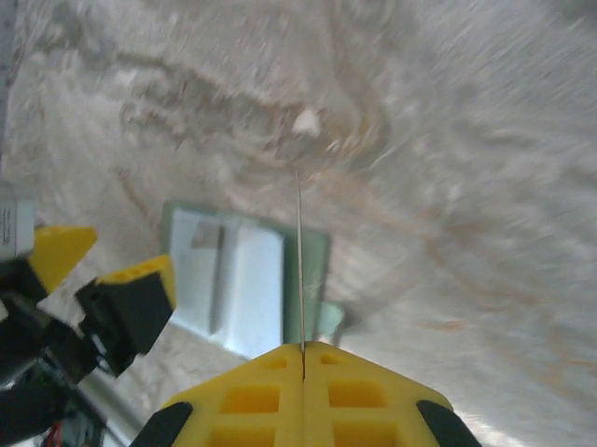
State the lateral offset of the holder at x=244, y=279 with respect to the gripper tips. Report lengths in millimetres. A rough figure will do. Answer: left: 40
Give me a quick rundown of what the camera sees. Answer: Yellow gripper fingers come in from the bottom edge, with a thin needle-like rod extending up from between them. A grey-green, tray-like object with a pale white interior lies on a marbled surface, with a small whitish bit further up. Another gripper with yellow and black fingers is at the left.
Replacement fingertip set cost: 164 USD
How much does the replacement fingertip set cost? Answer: 164 USD
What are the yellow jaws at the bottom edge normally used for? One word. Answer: Gripping
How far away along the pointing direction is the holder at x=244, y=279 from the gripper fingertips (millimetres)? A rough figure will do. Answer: 151
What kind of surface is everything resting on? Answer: It's a grey, marbled stone-look surface with brownish veins.
